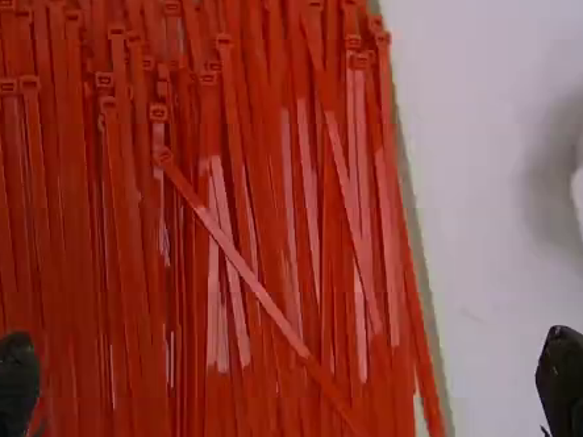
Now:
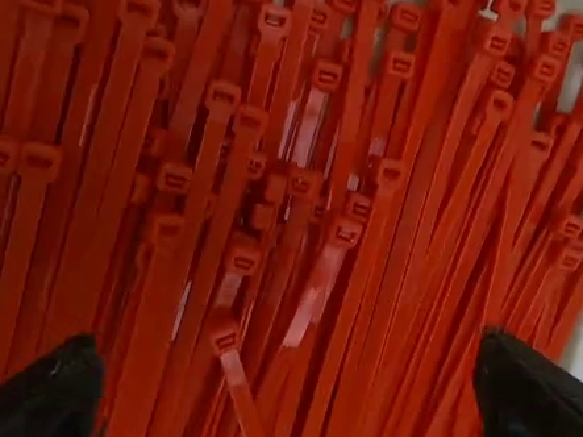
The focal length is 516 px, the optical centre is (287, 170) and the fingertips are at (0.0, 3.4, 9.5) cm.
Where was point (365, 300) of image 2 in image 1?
[241, 118]
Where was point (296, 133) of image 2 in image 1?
[166, 43]
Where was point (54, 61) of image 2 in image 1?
[21, 33]
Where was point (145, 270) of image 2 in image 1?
[105, 131]
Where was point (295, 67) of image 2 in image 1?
[150, 7]
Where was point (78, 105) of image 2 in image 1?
[41, 53]
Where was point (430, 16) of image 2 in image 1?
out of view
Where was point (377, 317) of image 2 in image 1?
[255, 126]
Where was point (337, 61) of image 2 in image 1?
out of view
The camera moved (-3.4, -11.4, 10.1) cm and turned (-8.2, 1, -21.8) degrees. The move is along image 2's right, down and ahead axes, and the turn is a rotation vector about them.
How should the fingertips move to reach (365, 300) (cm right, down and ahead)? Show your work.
Same point in image 1: (241, 118)
Lens distortion: small
Corrected for the turn = (241, 118) rotated by (8.2, -1, 21.8) degrees = (268, 28)
Disparity in y = 28 - 300 = -272 px
Pixels from centre = 28 - 170 = -142 px
Depth = (focal length * move down - pixels from centre * move ahead) / disparity = (516 * (-11.4) - (-142) * 10.1) / (-272) = (-5882.4 - (-1434.2)) / (-272) = -4448.2 / (-272) = 16.4 cm
Right of the camera = (x - centre x) * depth / focal length = (365 - 287) * 16.4 / 516 = 2.5 cm
Down from the camera = (y - centre y) * depth / focal length = (300 - 170) * 16.4 / 516 = 4.1 cm
Offset = (right, down, depth) - fingertips = (2.5, 4.1, 16.4) - (0.0, 3.4, 9.5) = (2.5, 0.7, 6.9) cm
Between the fingers? no
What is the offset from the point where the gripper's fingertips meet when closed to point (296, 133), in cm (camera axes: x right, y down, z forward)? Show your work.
Same point in image 1: (166, 43)
Lens distortion: small
Corrected for the turn = (166, 43) rotated by (8.2, -1, 21.8) degrees = (223, -78)
Disparity in y = -78 - 133 = -211 px
Pixels from centre = -78 - 170 = -248 px
Depth = (focal length * move down - pixels from centre * move ahead) / disparity = (516 * (-11.4) - (-248) * 10.1) / (-211) = (-5882.4 - (-2504.8)) / (-211) = -3377.6 / (-211) = 16.0 cm
Right of the camera = (x - centre x) * depth / focal length = (296 - 287) * 16.0 / 516 = 0.3 cm
Down from the camera = (y - centre y) * depth / focal length = (133 - 170) * 16.0 / 516 = -1.1 cm
Offset = (right, down, depth) - fingertips = (0.3, -1.1, 16.0) - (0.0, 3.4, 9.5) = (0.3, -4.5, 6.5) cm
Between the fingers? no
